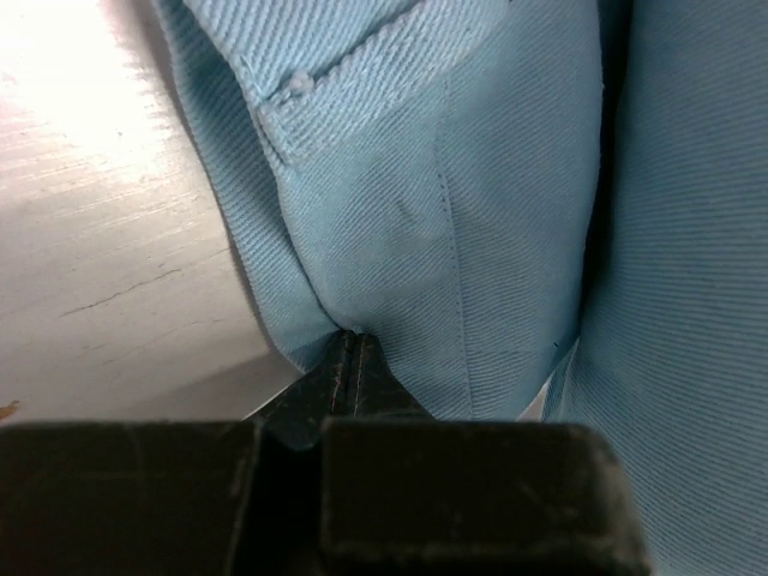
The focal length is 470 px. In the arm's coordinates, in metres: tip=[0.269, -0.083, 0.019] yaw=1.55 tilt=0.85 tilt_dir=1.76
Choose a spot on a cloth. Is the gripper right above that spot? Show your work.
Cloth: pixel (420, 161)
Spot straight below the gripper: (357, 345)
Offset right in the image ≈ 0.006 m
Offset up in the image ≈ 0.065 m
Image right, in the arm's axes = (cos(yaw), sin(yaw)) = (cos(1.55), sin(1.55)) = (0.021, 1.000)
Image up, in the arm's axes = (-sin(yaw), cos(yaw)) = (-1.000, 0.021)
Move = offset right * image right + offset up * image up = 0.006 * (0.021, 1.000) + 0.065 * (-1.000, 0.021) = (-0.065, 0.007) m
Target = tip + move = (0.269, -0.083) + (-0.065, 0.007) = (0.204, -0.076) m
Distance to move = sqrt((-0.065)^2 + 0.007^2) = 0.065 m
Lined up (within 0.02 m)? 0.065 >= 0.02, so no
